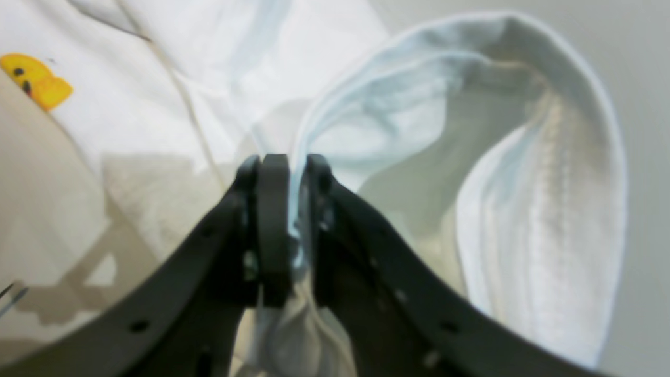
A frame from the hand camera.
the surface at (76, 273) depth estimate (cm) ... 17.2
distance from camera to the surface at (399, 350) (cm) ... 6.4
range to the surface at (626, 87) (cm) ... 20.8
3D distance between the surface at (626, 87) and the surface at (76, 273) (cm) ... 30.8
the surface at (25, 50) depth from viewpoint (cm) ... 15.7
